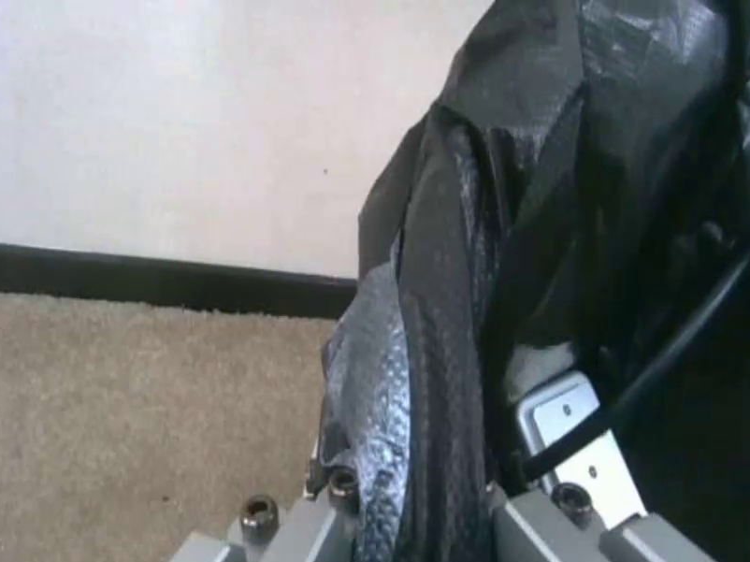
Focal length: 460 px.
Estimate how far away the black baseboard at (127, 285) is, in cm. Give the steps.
True size ≈ 5.0 cm
Edge pixels: (126, 301), (130, 258)
Size in the image = sqrt((130 - 126)^2 + (301 - 258)^2) = 43 px
Distance from the camera = focal length * true size / size in the image = 460 * 5.0 / 43 = 53.5 cm
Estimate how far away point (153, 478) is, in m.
0.470
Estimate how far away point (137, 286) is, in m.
0.562
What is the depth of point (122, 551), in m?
0.427
